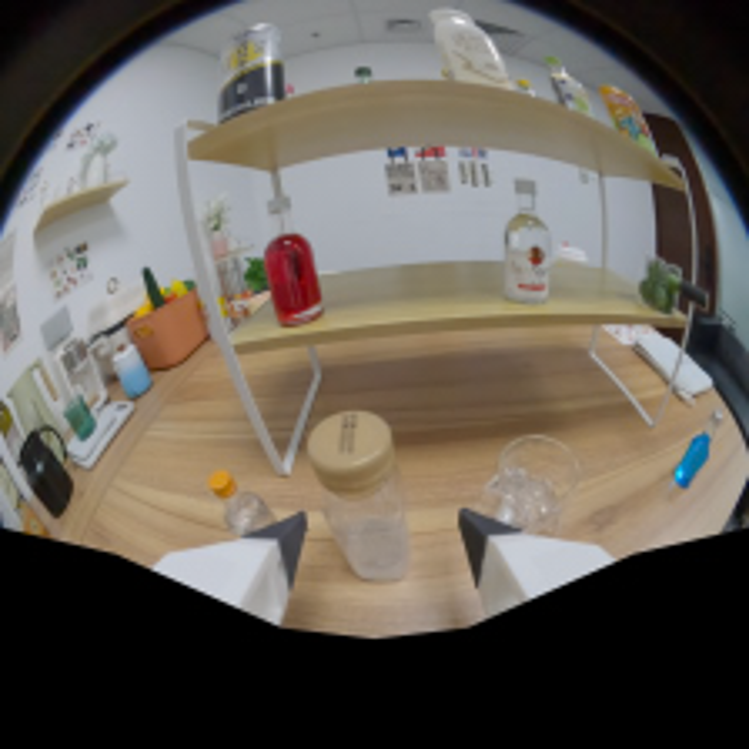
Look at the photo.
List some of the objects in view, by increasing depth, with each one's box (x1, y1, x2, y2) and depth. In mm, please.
1. clear jar with lid: [308, 411, 408, 582]; 115 mm
2. clear liquor bottle: [505, 181, 552, 304]; 173 mm
3. bottle with orange cap: [207, 471, 278, 535]; 181 mm
4. red glass bottle: [264, 211, 324, 328]; 191 mm
5. clear drinking glass: [478, 435, 582, 535]; 201 mm
6. blue bottle: [114, 344, 154, 398]; 466 mm
7. orange basket: [127, 291, 207, 371]; 547 mm
8. green plant: [204, 194, 231, 231]; 1059 mm
9. green plant: [244, 257, 268, 291]; 1265 mm

